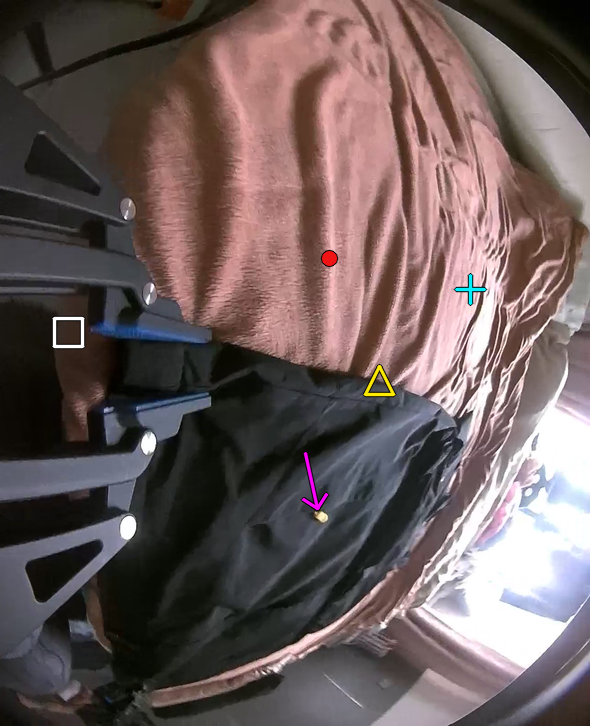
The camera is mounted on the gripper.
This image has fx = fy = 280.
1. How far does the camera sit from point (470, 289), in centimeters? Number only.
28.7
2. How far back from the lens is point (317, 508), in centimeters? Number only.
19.0
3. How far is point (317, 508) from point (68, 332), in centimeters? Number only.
19.6
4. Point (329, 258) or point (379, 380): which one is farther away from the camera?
point (379, 380)
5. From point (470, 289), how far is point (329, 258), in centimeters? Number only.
27.8
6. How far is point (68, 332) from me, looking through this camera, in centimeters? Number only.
8.6
